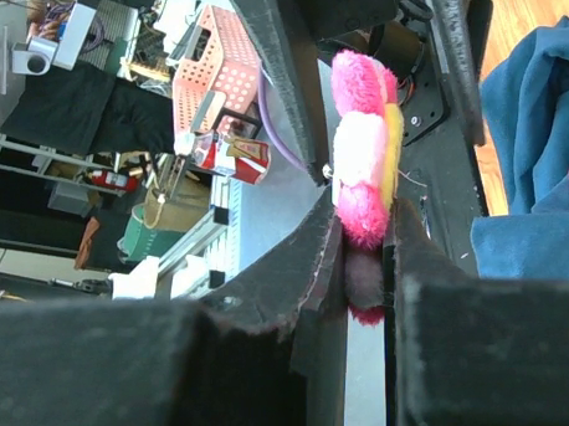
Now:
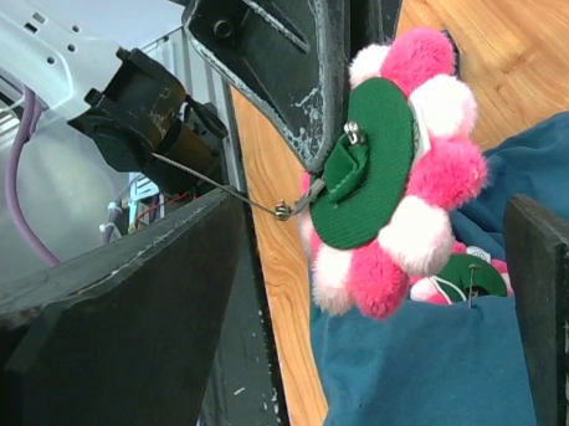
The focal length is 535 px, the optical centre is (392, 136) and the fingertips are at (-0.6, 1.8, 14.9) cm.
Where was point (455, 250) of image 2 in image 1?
out of view
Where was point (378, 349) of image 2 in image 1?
[517, 262]
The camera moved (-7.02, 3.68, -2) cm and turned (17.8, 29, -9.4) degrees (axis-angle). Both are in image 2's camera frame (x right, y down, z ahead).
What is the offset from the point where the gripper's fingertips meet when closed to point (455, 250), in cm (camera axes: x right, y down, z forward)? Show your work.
In image 1: out of view, so can't triangulate
Depth by eye: about 30.8 cm
Right of the camera = (x - centre x) * depth / focal length = (455 - 392) * 30.8 / 535 = 3.6 cm
Down from the camera = (y - centre y) * depth / focal length = (250 - 136) * 30.8 / 535 = 6.6 cm
From the fingertips = (right, down, depth) - fingertips = (3.6, 6.6, 30.8) - (-0.6, 1.8, 14.9) = (4.2, 4.8, 15.9) cm
Between the fingers? no
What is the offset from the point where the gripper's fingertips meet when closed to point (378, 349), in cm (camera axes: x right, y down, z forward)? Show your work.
In image 1: (517, 262)
Lens distortion: small
With the camera's turn undone = (517, 262) rotated by (-17.8, -29, 9.4) degrees = (194, 465)
Disparity in x = 194 - 378 = -184 px
Pixels from centre = 194 - 392 = -198 px
Depth = (focal length * move right - pixels from centre * move ahead) / disparity = (535 * (-7.02) - (-198) * (-2)) / (-184) = (-3755.7 - 396) / (-184) = -4151.7 / (-184) = 22.6 cm
Right of the camera = (x - centre x) * depth / focal length = (378 - 392) * 22.6 / 535 = -0.6 cm
Down from the camera = (y - centre y) * depth / focal length = (349 - 136) * 22.6 / 535 = 9.0 cm
From the fingertips = (right, down, depth) - fingertips = (-0.6, 9.0, 22.6) - (-0.6, 1.8, 14.9) = (0.0, 7.2, 7.7) cm
Between the fingers? no
